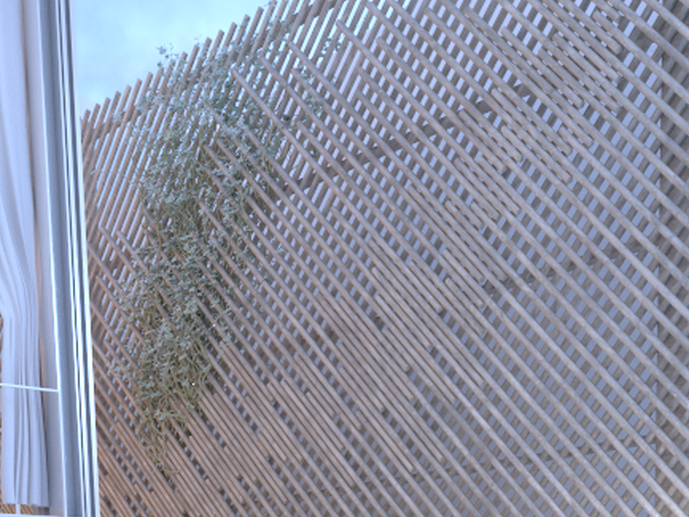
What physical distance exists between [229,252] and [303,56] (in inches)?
40.7

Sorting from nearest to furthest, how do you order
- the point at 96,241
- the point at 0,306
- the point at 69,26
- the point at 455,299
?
1. the point at 0,306
2. the point at 69,26
3. the point at 455,299
4. the point at 96,241

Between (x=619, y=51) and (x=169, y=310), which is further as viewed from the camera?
(x=169, y=310)

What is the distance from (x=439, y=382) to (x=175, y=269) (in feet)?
7.42

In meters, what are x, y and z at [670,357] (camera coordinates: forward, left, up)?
(5.65, -1.31, -0.36)

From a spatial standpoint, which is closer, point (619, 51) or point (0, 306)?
point (0, 306)

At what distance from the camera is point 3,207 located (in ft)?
19.4

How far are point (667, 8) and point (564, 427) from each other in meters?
1.59

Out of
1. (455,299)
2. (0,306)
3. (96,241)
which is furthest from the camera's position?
(96,241)

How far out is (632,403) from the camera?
5743 millimetres

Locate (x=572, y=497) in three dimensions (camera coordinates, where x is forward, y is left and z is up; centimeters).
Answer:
(587, -99, -94)

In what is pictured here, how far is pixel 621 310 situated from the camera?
5.89m

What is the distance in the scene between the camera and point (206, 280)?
8056mm

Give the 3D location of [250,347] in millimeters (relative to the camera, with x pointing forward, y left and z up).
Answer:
(7669, 510, -444)

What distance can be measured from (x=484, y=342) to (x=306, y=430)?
4.12 ft

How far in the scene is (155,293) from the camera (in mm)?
8208

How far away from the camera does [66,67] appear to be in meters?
6.06

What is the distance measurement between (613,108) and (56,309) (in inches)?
94.7

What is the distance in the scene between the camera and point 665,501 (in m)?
5.51

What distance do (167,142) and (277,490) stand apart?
2.25 metres

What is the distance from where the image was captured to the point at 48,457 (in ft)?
18.6

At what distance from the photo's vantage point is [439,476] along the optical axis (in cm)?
662

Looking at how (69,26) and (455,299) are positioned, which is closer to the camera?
(69,26)
